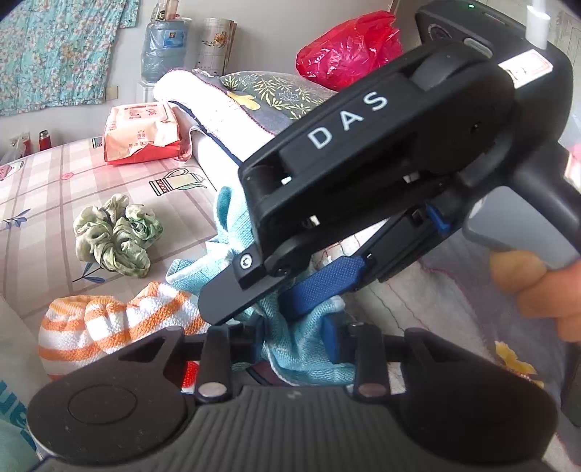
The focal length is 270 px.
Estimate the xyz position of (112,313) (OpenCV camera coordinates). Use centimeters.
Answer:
(-9.9, 3.6, 12.3)

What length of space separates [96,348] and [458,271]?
309 mm

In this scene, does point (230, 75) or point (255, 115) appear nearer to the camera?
point (255, 115)

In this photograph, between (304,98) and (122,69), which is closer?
(304,98)

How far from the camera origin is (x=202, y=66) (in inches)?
53.11

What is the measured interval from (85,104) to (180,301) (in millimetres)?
1778

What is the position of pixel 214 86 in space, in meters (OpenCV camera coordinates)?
(-0.120, -0.245, 0.349)

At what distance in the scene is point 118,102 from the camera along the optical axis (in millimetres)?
1273

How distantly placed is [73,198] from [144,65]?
1426 millimetres

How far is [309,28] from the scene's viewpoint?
1.614 meters

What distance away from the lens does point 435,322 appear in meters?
0.177

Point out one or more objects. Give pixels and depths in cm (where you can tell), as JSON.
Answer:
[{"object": "patterned tablecloth", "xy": [44, 189]}, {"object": "light blue checked cloth", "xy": [305, 349], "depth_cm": 13.4}, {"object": "orange-and-white striped cloth", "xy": [109, 327], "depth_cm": 11.9}, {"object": "wipes packet", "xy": [142, 134], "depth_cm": 30.4}, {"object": "green scrunchie", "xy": [113, 236], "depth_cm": 19.2}]

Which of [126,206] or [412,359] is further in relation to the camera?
[126,206]

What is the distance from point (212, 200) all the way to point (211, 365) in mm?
252

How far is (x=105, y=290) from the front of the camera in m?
0.181

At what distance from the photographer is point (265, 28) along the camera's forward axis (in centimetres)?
144.9

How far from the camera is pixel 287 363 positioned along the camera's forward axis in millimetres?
135

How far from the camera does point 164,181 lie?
303mm
